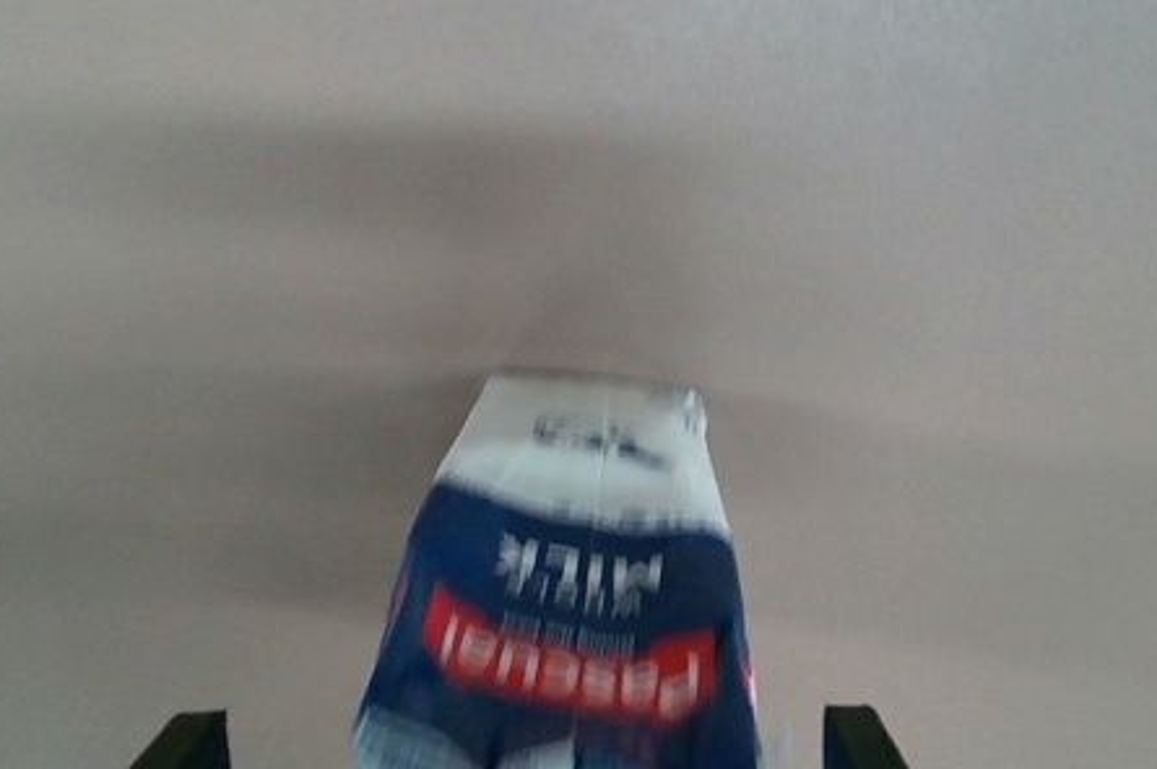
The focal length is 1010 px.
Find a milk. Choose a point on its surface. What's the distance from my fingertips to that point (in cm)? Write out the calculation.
Where the fingertips would meet: pixel (527, 723), depth ≈ 16.4 cm
Milk: pixel (565, 715), depth ≈ 16.1 cm
Forward = object depth - fingertip depth = 16.1 - 16.4 = -0.3 cm
Right of the fingertips ≈ 0.6 cm
Down from the fingertips ≈ -0.2 cm
Distance = √(forward² + right² + down²) = √((-0.3)² + 0.6² + (-0.2)²) = 0.7 cm
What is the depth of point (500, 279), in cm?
32.4
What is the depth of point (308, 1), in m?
0.301
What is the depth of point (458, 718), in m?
0.160
